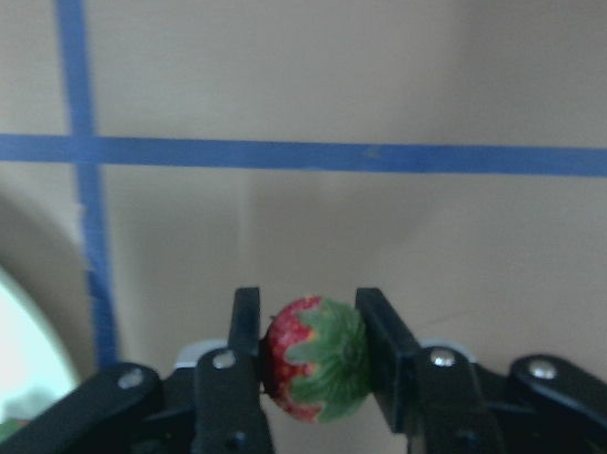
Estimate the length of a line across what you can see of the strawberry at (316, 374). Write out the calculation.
Physical size ≈ 3.1 cm
Edge pixels: (314, 296), (318, 422)
Size in the image = √((318 - 314)² + (422 - 296)²) = 126 px
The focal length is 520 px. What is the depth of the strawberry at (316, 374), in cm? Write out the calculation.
Depth = focal length × physical size / size in the image = 520 × 3.1 / 126 = 12.8 cm
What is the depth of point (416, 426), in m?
0.09
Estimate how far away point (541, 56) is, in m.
0.17
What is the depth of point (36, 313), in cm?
18.2
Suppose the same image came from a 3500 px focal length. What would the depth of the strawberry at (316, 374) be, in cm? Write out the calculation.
Depth = focal length × physical size / size in the image = 3500 × 3.1 / 126 = 86.1 cm
